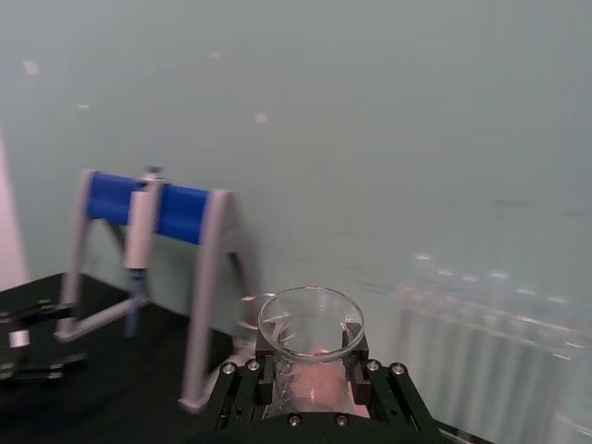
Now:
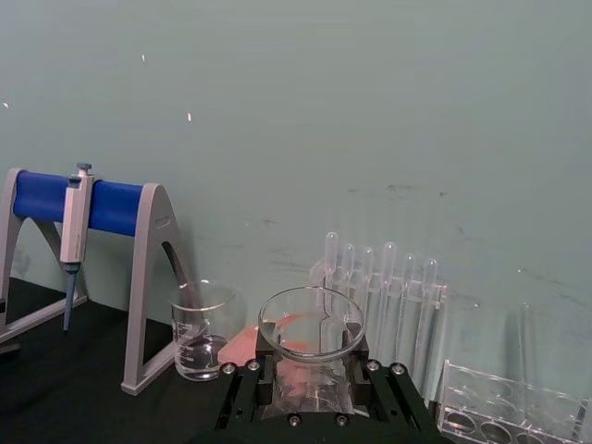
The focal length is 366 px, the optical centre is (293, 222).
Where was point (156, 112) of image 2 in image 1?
[228, 112]
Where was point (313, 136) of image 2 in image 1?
[404, 139]
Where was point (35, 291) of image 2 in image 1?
[104, 290]
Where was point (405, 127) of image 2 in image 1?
[527, 129]
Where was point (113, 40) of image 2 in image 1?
[187, 37]
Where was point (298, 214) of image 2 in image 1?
[381, 228]
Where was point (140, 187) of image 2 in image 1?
[206, 193]
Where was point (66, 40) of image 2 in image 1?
[142, 40]
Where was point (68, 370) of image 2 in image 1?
[129, 379]
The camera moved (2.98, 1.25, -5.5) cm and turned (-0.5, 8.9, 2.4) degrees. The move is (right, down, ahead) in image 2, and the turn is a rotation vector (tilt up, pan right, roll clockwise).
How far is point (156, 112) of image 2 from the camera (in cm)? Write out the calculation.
Match in image 1: (228, 112)
Lens distortion: small
Corrected for the turn = (228, 112) rotated by (0.5, -8.9, -2.4) degrees = (162, 108)
Disparity in x = 162 - 156 = 6 px, too small to triangulate
Depth: about 54.8 cm
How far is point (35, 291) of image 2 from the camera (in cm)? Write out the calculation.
Match in image 1: (104, 290)
Lens distortion: small
Corrected for the turn = (104, 290) rotated by (0.5, -8.9, -2.4) degrees = (29, 303)
Disparity in y = 303 - 291 = 12 px
Pixels from centre = 303 - 222 = 81 px
Depth = (focal length * move down - pixels from centre * move ahead) / disparity = (366 * 1.25 - 81 * (-5.5)) / 12 = (457.5 - (-445.5)) / 12 = 903 / 12 = 75.2 cm
